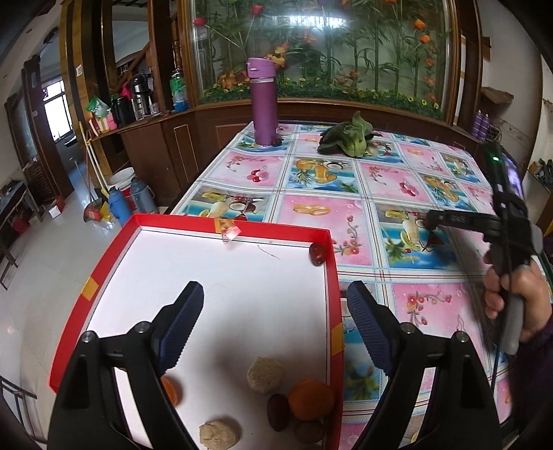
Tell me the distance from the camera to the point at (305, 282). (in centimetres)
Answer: 21.5
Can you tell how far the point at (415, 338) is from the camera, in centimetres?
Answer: 6.2
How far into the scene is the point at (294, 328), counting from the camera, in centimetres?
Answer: 17.7
